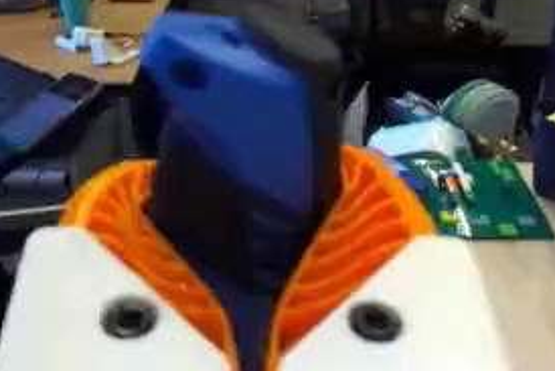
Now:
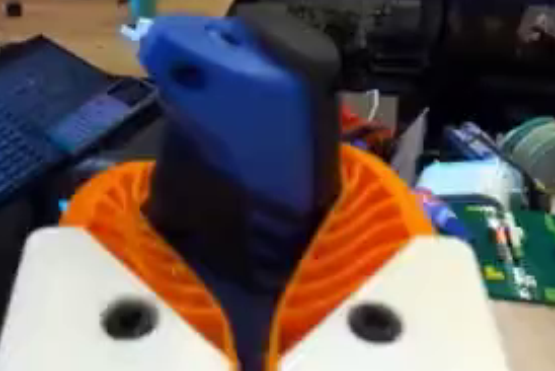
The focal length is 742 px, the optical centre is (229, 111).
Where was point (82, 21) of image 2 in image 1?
[14, 36]
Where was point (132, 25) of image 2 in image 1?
[67, 35]
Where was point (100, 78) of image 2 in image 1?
[39, 79]
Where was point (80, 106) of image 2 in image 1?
[22, 106]
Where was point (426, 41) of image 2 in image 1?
[358, 34]
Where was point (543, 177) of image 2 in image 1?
[485, 133]
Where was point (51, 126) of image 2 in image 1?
out of view
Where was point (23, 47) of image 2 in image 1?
out of view
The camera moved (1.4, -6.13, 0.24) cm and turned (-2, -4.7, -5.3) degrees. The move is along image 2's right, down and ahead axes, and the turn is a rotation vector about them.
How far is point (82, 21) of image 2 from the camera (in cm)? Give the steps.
Match in image 1: (14, 36)
Lens distortion: small
Without the rotation = (14, 36) rotated by (2, 4.7, 5.3) degrees = (87, -5)
Shift in y = -5 − 21 = -26 px
Pixels from centre = -5 − 111 = -116 px
Depth = (focal length × move down − pixels from centre × move ahead) / shift = (742 × (-6.13) − (-116) × 0.24) / (-26) = (-4548.46 − (-27.84)) / (-26) = -4520.62 / (-26) = 173.9 cm
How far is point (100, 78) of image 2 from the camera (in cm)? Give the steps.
Match in image 1: (39, 79)
Lens distortion: small
Without the rotation = (39, 79) rotated by (2, 4.7, 5.3) degrees = (107, 39)
Shift in y = 39 − 78 = -39 px
Pixels from centre = 39 − 111 = -72 px
Depth = (focal length × move down − pixels from centre × move ahead) / shift = (742 × (-6.13) − (-72) × 0.24) / (-39) = (-4548.46 − (-17.28)) / (-39) = -4531.18 / (-39) = 116.2 cm
